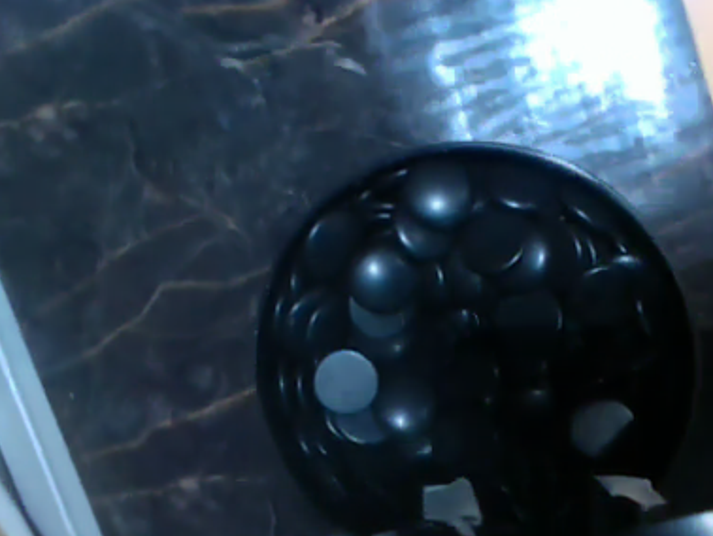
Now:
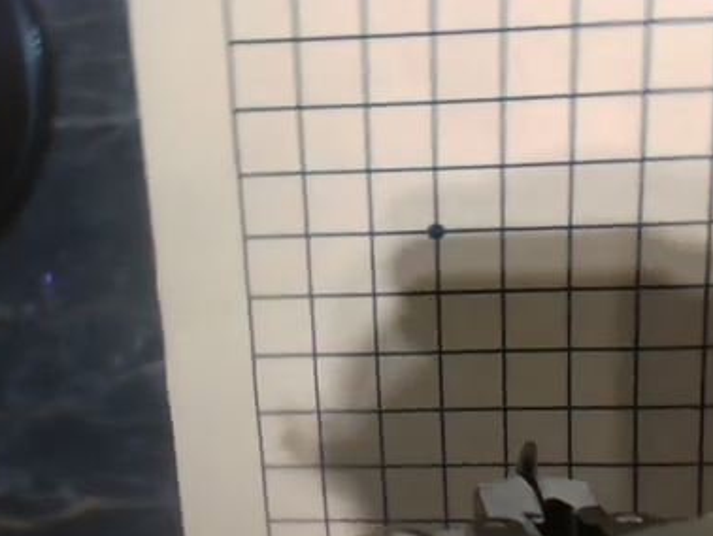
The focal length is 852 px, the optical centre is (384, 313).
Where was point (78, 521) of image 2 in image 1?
out of view
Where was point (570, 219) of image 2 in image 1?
out of view
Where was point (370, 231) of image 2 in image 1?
out of view
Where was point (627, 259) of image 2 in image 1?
out of view
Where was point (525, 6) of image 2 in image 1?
out of view
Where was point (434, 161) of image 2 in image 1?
out of view
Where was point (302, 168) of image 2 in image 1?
out of view
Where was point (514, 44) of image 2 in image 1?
out of view
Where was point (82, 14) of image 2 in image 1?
[700, 208]
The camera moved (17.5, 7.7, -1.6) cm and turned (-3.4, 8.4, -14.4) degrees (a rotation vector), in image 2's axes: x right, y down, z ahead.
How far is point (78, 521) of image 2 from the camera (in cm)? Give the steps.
Match in image 1: out of view, so can't triangulate
Depth ≈ 34.9 cm
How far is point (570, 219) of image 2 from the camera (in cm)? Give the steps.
Match in image 1: out of view, so can't triangulate
Depth ≈ 30.3 cm
